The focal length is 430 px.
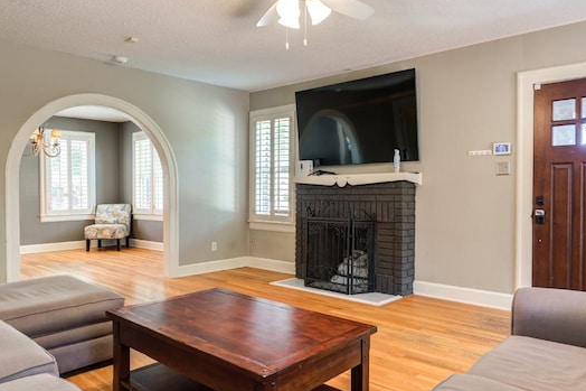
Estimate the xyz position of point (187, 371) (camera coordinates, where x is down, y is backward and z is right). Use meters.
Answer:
(0.77, -1.92, -0.46)

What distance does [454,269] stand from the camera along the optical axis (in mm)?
4334

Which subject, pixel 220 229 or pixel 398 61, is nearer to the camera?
pixel 398 61

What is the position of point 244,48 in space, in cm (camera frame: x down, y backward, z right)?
(-149, -433, -49)

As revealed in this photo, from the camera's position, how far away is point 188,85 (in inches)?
223

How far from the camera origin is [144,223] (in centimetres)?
844

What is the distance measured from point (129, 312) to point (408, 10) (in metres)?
2.95

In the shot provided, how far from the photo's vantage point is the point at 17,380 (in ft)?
5.00

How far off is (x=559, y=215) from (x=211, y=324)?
3134mm

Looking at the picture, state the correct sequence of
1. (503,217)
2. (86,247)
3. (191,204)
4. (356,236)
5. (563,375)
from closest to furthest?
(563,375) < (503,217) < (356,236) < (191,204) < (86,247)

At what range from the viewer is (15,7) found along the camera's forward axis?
11.0 feet

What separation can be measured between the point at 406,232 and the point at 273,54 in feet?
7.72

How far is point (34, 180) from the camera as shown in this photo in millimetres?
7892

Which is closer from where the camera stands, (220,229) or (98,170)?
(220,229)

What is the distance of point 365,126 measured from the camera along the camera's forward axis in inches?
194

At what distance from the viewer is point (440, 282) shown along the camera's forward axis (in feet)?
14.6

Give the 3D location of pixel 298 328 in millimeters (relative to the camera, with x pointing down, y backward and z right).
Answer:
(634, -2061, 25)

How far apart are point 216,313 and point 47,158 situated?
714cm

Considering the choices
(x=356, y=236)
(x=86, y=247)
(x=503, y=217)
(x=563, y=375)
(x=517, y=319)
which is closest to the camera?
(x=563, y=375)

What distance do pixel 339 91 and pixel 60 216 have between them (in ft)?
19.8

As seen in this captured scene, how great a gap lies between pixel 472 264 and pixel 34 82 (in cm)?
476

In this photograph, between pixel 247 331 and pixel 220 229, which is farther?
pixel 220 229

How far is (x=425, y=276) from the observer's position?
4.55 metres
